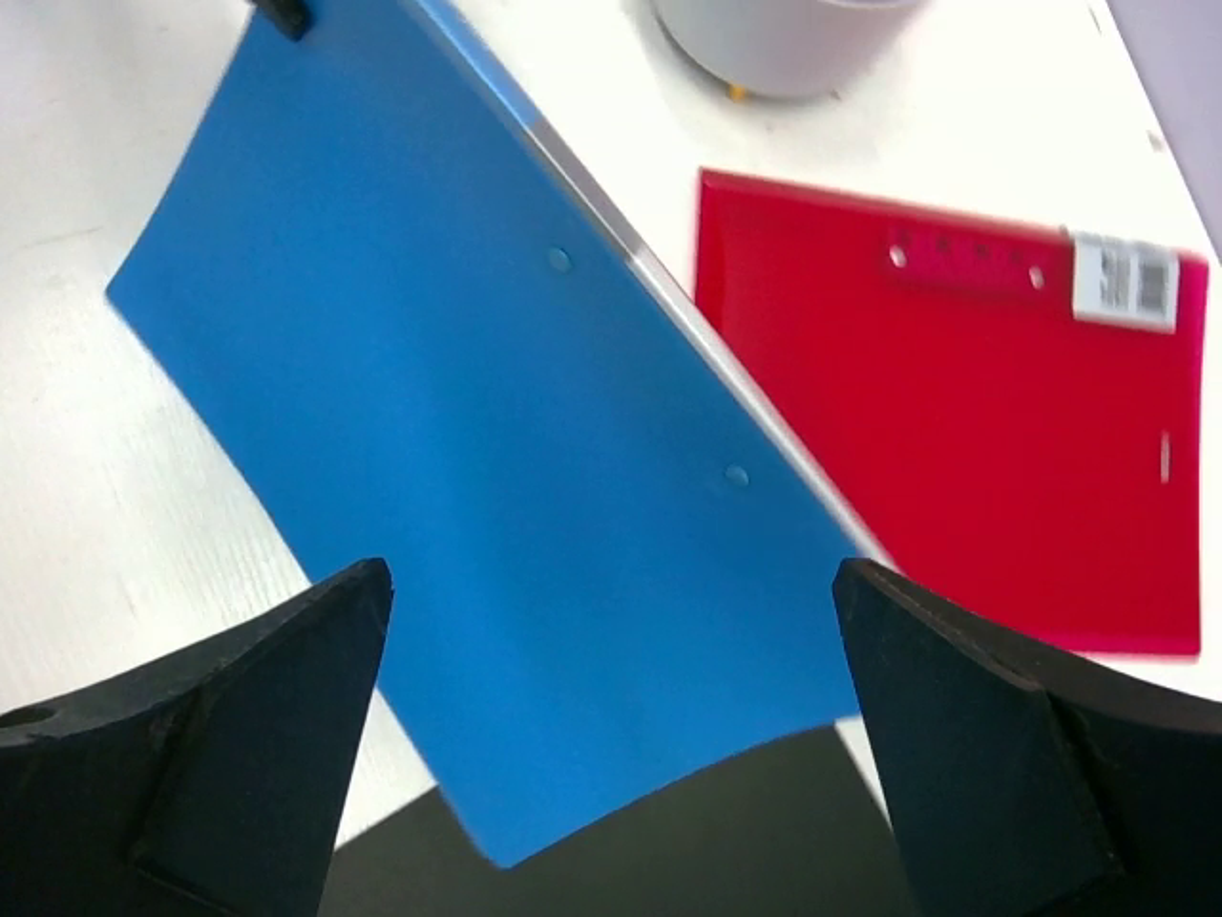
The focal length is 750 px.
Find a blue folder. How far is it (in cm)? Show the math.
Position in the image: (375, 281)
Opposite edges: (236, 52), (712, 761)
Size in the image = √((712 − 236)² + (761 − 52)²) = 854 px
Physical size ≈ 26.8 cm
Distance from the camera = focal length × physical size / size in the image = 750 × 26.8 / 854 = 23.5 cm
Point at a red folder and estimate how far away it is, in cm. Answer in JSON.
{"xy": [990, 381], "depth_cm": 41.5}
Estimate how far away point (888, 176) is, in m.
0.423
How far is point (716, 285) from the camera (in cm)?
39.3
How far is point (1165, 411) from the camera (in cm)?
43.5
